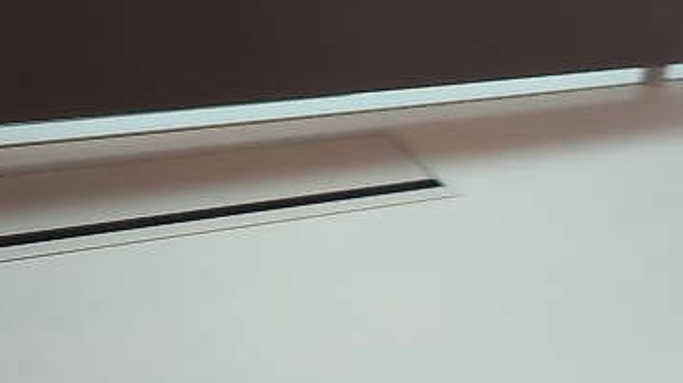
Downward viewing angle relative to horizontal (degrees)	28 deg
